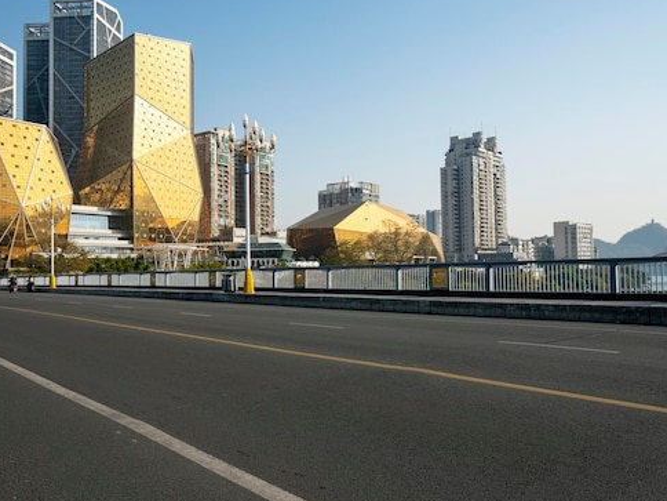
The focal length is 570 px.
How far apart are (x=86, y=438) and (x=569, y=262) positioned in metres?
18.3

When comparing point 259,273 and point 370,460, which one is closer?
point 370,460

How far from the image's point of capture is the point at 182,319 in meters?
16.6

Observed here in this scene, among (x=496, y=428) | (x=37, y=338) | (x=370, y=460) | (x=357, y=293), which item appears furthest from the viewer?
(x=357, y=293)

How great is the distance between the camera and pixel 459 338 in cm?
1103

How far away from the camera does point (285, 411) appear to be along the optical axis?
551 centimetres

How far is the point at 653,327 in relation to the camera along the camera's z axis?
13.5m

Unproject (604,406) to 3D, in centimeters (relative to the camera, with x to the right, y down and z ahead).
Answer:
(258, 149, 549)

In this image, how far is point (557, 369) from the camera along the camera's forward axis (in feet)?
24.9

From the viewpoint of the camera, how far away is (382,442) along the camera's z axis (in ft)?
14.7

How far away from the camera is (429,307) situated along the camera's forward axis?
19.1 metres

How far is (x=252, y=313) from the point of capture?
19.0 m

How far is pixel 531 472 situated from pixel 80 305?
23.9 meters

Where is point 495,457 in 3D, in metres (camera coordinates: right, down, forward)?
(1.15, 1.47, 4.08)

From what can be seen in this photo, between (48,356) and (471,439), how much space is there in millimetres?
7686

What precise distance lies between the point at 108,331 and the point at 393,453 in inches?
416

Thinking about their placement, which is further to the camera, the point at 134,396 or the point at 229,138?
the point at 229,138

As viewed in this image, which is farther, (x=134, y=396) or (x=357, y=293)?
(x=357, y=293)

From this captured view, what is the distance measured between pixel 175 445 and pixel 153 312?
52.4 ft

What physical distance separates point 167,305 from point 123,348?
48.1 ft

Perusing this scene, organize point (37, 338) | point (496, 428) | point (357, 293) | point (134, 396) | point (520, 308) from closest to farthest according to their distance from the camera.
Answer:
1. point (496, 428)
2. point (134, 396)
3. point (37, 338)
4. point (520, 308)
5. point (357, 293)

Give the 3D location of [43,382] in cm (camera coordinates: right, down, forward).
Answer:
(-368, 168, 725)

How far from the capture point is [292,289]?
30.5 m
